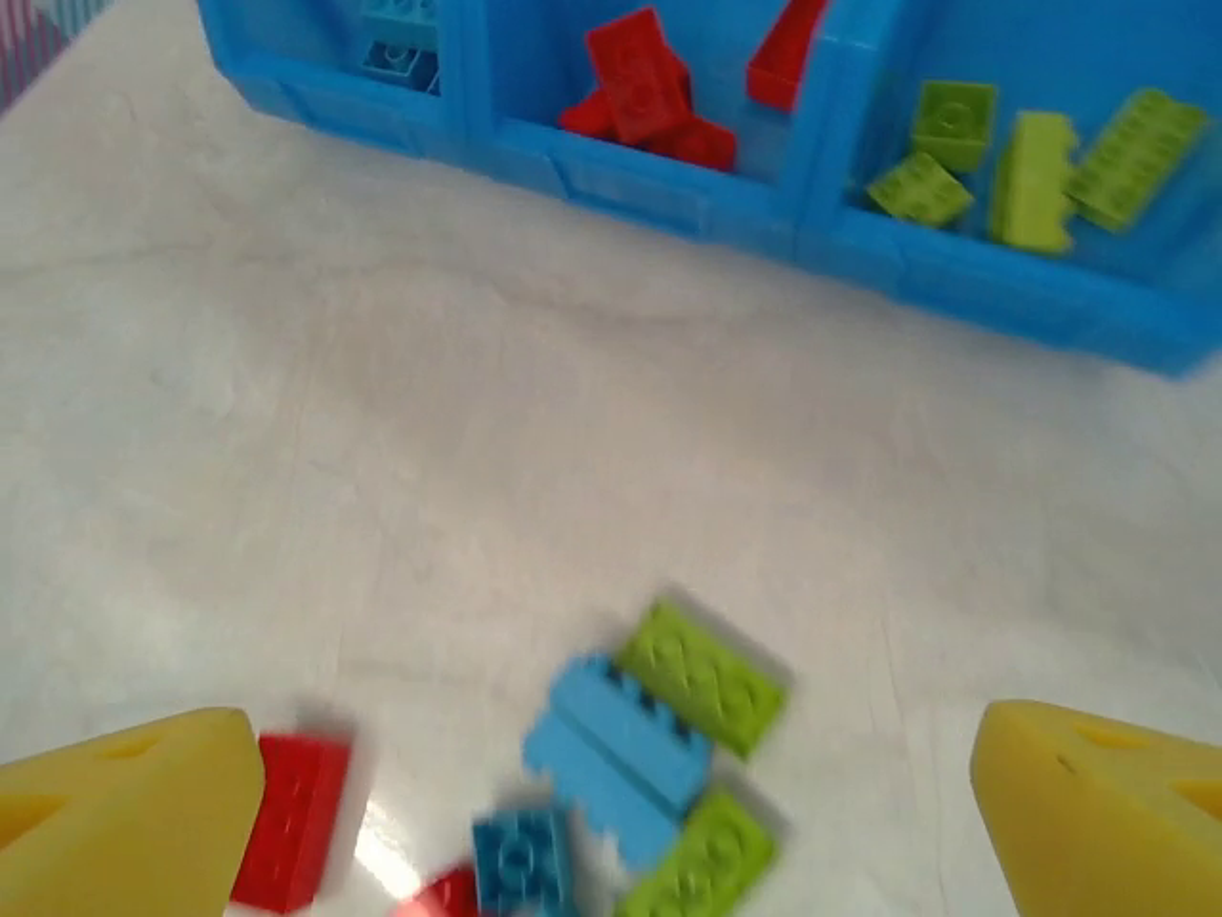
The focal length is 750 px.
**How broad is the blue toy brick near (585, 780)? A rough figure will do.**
2cm

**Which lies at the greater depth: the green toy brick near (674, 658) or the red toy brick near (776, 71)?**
The red toy brick is further away.

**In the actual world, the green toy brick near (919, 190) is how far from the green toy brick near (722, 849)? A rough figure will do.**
About 28cm.

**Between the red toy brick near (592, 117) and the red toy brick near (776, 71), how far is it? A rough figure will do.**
Looks like 9cm.

